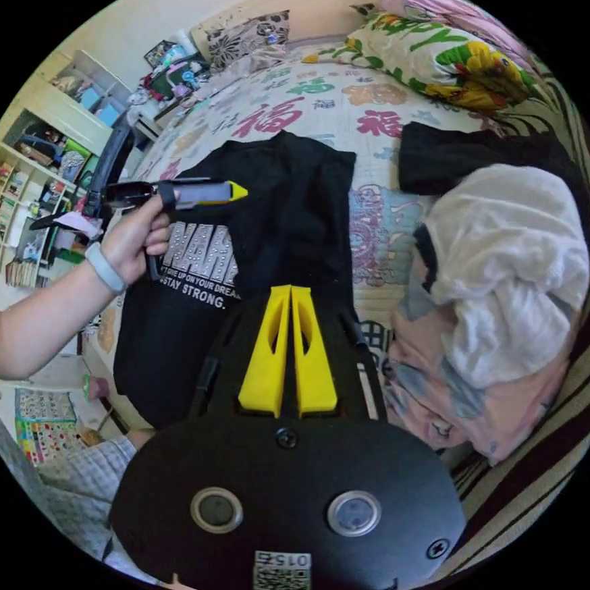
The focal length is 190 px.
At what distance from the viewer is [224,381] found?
64 millimetres

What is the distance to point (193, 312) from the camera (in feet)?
0.906

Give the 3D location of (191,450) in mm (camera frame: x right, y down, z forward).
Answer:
(-29, 44, 38)

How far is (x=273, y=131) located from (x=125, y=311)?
540 millimetres

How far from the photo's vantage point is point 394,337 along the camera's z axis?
200mm

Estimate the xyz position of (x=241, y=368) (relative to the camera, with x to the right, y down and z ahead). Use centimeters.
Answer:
(-2.1, 2.9, 7.0)

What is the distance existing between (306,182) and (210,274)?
0.672 feet

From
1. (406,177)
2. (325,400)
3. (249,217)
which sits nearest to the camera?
(325,400)

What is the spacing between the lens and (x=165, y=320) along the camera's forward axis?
288 millimetres

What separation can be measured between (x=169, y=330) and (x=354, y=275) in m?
0.306

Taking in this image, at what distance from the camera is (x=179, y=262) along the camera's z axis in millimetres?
311

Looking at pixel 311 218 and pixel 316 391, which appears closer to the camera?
pixel 316 391

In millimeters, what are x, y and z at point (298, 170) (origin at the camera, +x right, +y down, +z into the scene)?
(6, -199, 267)

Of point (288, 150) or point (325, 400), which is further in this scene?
point (288, 150)

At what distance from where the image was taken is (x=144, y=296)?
323 mm

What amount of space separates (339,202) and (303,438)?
262 mm

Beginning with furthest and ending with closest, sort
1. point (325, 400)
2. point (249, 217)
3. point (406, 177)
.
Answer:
point (249, 217)
point (406, 177)
point (325, 400)

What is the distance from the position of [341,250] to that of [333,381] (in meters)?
0.190

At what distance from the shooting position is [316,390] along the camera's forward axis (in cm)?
6.3

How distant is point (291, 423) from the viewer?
0.048 metres

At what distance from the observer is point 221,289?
27.2 centimetres

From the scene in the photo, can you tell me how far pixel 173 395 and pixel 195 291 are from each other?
0.185m
